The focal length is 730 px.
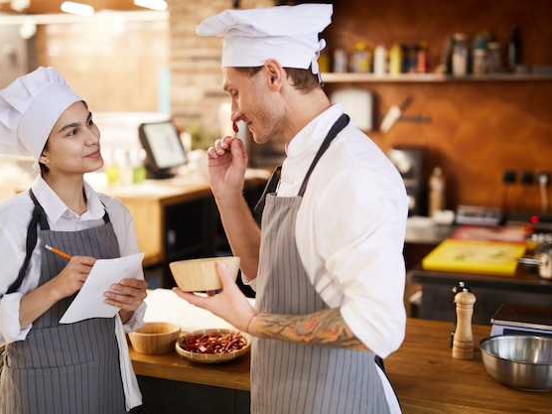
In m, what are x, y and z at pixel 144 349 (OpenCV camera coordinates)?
(-0.41, 0.45, 2.29)

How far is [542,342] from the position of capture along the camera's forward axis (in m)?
2.11

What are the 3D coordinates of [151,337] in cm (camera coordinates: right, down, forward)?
(-39, 40, 227)

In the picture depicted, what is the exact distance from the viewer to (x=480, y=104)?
5924mm

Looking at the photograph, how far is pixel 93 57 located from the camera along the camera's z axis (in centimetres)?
789

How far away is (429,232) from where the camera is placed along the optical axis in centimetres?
533

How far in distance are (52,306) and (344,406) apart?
2.81 feet

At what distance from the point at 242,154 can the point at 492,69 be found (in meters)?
4.09

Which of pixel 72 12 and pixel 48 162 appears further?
pixel 72 12

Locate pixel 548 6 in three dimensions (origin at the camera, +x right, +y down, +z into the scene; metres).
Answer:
(2.09, -1.54, 5.64)

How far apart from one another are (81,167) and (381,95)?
174 inches

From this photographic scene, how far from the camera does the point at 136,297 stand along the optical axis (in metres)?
2.03

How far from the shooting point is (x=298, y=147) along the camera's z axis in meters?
1.71

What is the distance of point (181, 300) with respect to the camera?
2.93 meters

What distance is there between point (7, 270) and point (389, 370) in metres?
1.11

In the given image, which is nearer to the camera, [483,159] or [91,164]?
[91,164]

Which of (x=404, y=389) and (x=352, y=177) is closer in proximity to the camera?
(x=352, y=177)

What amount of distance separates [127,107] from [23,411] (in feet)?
19.9

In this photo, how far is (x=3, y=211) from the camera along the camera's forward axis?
6.49 ft

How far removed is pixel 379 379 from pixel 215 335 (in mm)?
732

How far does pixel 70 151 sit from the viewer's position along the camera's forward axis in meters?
2.06

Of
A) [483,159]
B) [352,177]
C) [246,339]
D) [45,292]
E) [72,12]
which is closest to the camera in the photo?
[352,177]

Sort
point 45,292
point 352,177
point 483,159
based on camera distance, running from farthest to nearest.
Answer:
point 483,159 → point 45,292 → point 352,177
